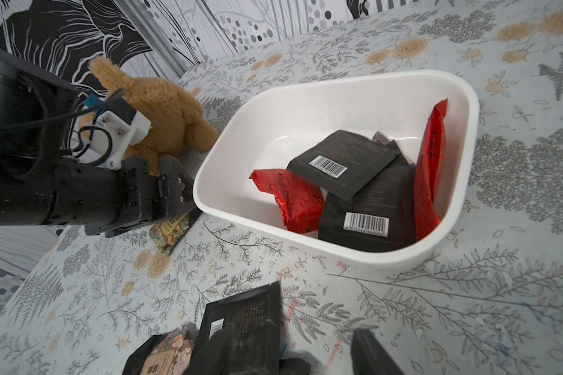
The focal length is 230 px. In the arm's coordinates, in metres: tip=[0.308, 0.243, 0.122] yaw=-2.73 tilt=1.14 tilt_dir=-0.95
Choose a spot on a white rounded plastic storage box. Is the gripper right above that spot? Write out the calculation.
White rounded plastic storage box: at (291, 116)
Spot straight below the gripper: (350, 365)
Error right in the picture ≈ -0.030 m
Error up in the picture ≈ 0.248 m
Picture right, in the arm's axes = (cos(yaw), sin(yaw)) = (cos(-2.73), sin(-2.73)) = (-0.916, -0.400)
Picture up, in the arm's axes = (-sin(yaw), cos(yaw)) = (0.400, -0.916)
Move = error right · picture right + error up · picture up = -0.030 · (-0.916, -0.400) + 0.248 · (0.400, -0.916) = (0.127, -0.215) m
Goal = tip + move = (0.308, 0.243) + (0.127, -0.215) = (0.435, 0.028) m
Distance to move = √(0.127² + (-0.215)²) = 0.250 m
Lined up (within 0.02 m)? 0.250 ≥ 0.02, so no
